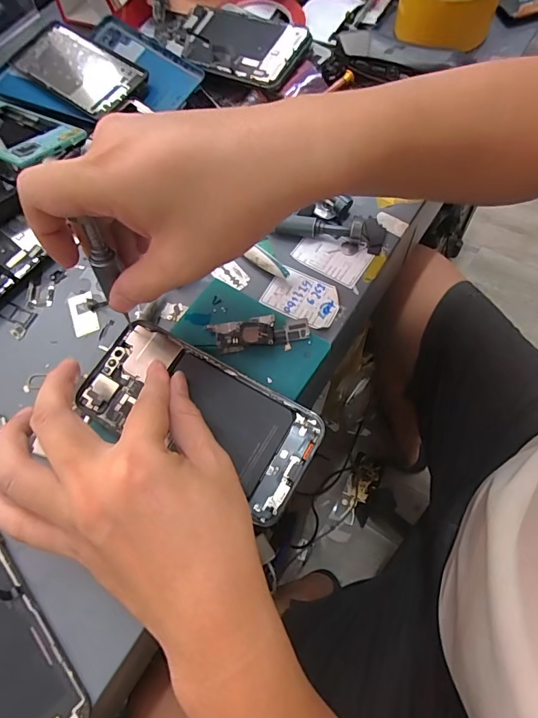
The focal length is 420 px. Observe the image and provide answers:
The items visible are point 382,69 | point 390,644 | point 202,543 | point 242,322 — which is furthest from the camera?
point 390,644

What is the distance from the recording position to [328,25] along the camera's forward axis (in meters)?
0.472

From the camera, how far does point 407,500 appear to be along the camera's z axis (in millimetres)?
942

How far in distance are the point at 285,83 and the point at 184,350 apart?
27.5cm

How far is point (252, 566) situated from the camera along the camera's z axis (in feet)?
0.668

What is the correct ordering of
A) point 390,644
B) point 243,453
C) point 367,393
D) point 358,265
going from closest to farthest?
point 243,453 < point 358,265 < point 390,644 < point 367,393

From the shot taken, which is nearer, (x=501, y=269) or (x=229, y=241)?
(x=229, y=241)

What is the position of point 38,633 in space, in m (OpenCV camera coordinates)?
(-0.140, 0.166, 0.251)

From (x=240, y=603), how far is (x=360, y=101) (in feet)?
0.813

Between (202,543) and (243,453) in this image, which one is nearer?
(202,543)

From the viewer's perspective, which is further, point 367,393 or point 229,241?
point 367,393

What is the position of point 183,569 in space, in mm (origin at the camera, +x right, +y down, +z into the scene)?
(-39, 96, 190)

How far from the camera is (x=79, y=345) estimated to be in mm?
331

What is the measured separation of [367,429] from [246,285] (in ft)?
2.419

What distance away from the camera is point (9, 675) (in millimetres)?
243

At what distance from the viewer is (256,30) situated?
421 millimetres

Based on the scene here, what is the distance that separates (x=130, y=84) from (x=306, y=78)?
0.564ft

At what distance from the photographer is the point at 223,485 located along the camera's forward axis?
0.711 feet

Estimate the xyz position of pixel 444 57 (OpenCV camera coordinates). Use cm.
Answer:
(15.5, -26.6, 36.8)

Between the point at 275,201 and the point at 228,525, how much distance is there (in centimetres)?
15.7

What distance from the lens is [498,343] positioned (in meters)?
0.533

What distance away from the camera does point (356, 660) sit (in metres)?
0.423

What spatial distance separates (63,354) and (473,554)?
382 mm
